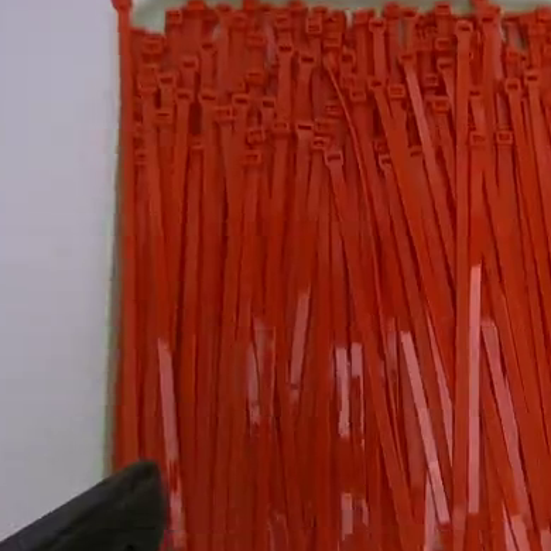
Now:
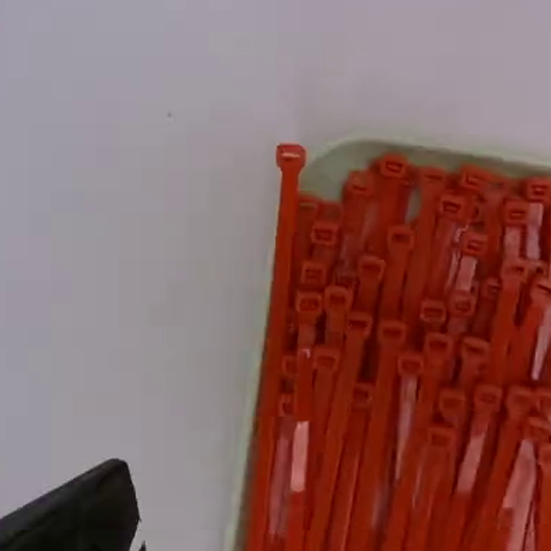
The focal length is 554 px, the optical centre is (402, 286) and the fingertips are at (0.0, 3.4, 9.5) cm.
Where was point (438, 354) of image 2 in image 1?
[242, 107]
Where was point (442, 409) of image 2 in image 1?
[250, 140]
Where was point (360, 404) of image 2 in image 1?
[195, 147]
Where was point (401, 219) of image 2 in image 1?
[206, 36]
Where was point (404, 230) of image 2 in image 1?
[210, 42]
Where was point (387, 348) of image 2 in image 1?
[206, 108]
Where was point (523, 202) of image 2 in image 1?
[286, 14]
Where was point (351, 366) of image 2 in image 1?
[182, 122]
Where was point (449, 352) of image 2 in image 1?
[250, 106]
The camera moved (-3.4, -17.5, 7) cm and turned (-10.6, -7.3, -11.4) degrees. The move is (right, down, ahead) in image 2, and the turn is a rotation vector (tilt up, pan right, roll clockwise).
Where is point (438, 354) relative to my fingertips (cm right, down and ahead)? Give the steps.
Same point in image 1: (242, 107)
Lens distortion: small
With the camera's turn undone = (242, 107) rotated by (10.6, 7.3, 11.4) degrees = (356, -32)
Shift in y = -32 - 354 = -386 px
Pixels from centre = -32 - 286 = -318 px
Depth = (focal length * move down - pixels from centre * move ahead) / shift = (554 * (-17.5) - (-318) * 7) / (-386) = (-9695 - (-2226)) / (-386) = -7469 / (-386) = 19.3 cm
Right of the camera = (x - centre x) * depth / focal length = (438 - 402) * 19.3 / 554 = 1.3 cm
Down from the camera = (y - centre y) * depth / focal length = (354 - 286) * 19.3 / 554 = 2.4 cm
Offset = (right, down, depth) - fingertips = (1.3, 2.4, 19.3) - (0.0, 3.4, 9.5) = (1.3, -1.0, 9.8) cm
If I closed now, would that point be between the fingertips? no
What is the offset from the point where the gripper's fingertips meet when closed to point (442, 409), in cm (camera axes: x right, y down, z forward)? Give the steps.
Same point in image 1: (250, 140)
Lens distortion: small
With the camera's turn undone = (250, 140) rotated by (10.6, 7.3, 11.4) degrees = (359, 7)
Shift in y = 7 - 409 = -402 px
Pixels from centre = 7 - 286 = -279 px
Depth = (focal length * move down - pixels from centre * move ahead) / shift = (554 * (-17.5) - (-279) * 7) / (-402) = (-9695 - (-1953)) / (-402) = -7742 / (-402) = 19.3 cm
Right of the camera = (x - centre x) * depth / focal length = (442 - 402) * 19.3 / 554 = 1.4 cm
Down from the camera = (y - centre y) * depth / focal length = (409 - 286) * 19.3 / 554 = 4.3 cm
Offset = (right, down, depth) - fingertips = (1.4, 4.3, 19.3) - (0.0, 3.4, 9.5) = (1.4, 0.9, 9.8) cm
If I closed now, would that point be between the fingertips? no
